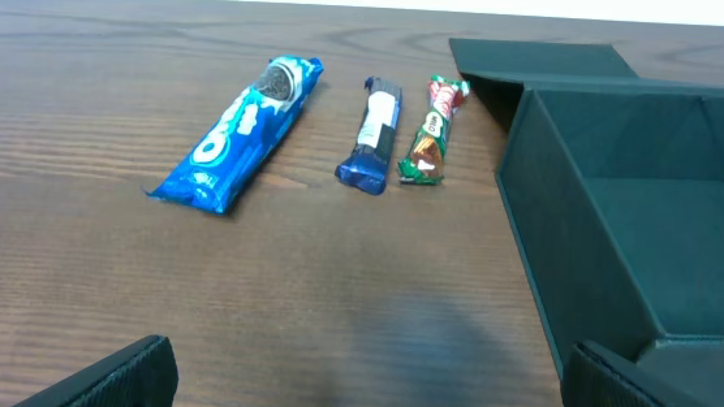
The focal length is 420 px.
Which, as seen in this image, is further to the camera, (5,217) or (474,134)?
(474,134)

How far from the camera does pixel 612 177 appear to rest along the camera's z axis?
0.331 m

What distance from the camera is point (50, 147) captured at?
0.339 metres

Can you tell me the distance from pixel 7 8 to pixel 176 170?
43.8 cm

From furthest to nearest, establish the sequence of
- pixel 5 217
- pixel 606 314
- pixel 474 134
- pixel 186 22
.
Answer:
pixel 186 22 > pixel 474 134 > pixel 5 217 > pixel 606 314

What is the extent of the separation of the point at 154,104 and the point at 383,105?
0.210 meters

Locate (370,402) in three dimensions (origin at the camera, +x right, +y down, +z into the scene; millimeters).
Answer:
(4, 102, 213)

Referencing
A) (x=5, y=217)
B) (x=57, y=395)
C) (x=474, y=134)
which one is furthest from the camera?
(x=474, y=134)

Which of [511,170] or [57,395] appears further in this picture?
[511,170]

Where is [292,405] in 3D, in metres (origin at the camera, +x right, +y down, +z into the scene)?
(-0.035, 0.102, 0.211)

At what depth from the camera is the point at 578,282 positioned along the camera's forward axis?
0.213 metres

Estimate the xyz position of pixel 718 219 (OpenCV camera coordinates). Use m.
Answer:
(0.264, 0.012, 0.307)

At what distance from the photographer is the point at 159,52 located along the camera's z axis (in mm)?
454

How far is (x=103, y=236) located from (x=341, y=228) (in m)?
0.158

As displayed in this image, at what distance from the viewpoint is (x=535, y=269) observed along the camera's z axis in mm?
263

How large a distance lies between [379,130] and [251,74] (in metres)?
0.178

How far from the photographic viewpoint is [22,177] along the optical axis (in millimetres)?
314

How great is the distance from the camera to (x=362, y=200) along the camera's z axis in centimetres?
31.2

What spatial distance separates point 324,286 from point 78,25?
0.463m

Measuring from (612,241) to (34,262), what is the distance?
0.327 m

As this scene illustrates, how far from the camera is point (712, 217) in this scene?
307mm

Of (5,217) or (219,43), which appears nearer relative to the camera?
(5,217)

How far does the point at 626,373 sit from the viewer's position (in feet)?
0.243
